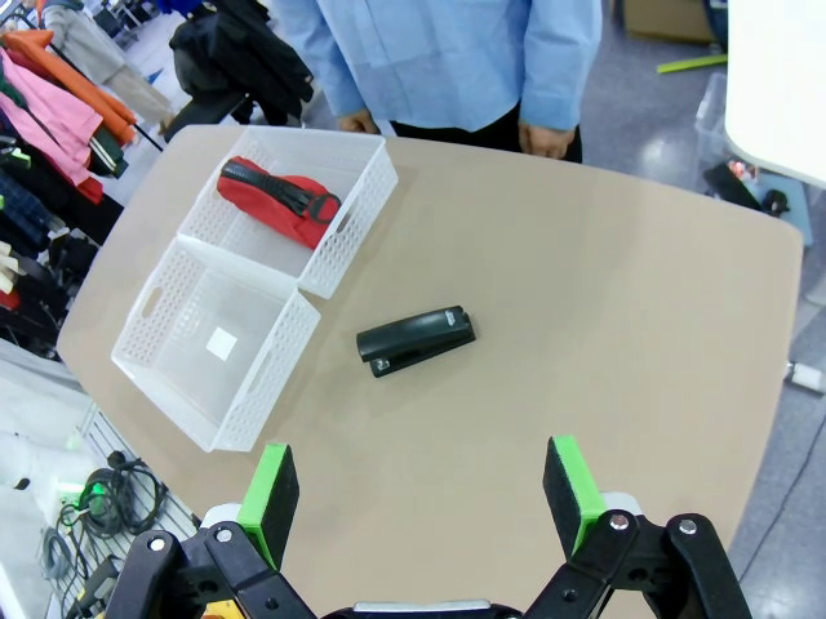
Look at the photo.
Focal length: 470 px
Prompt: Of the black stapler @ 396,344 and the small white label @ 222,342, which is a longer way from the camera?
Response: the small white label

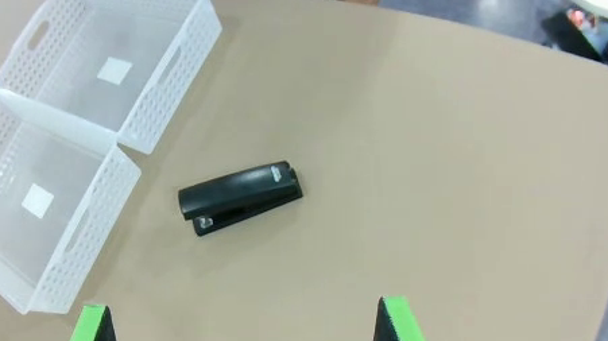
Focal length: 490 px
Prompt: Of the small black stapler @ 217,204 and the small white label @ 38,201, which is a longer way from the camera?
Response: the small white label

